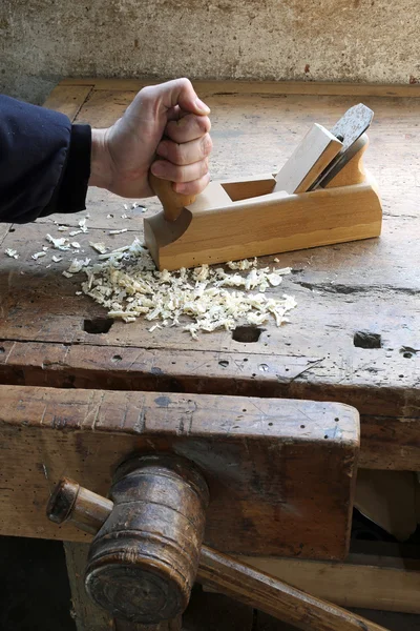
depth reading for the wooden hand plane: 105.9 centimeters
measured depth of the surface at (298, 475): 87.3 centimeters
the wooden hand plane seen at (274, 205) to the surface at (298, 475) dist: 29.7 centimeters
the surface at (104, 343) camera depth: 97.5 centimeters
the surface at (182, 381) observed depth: 94.1 centimeters
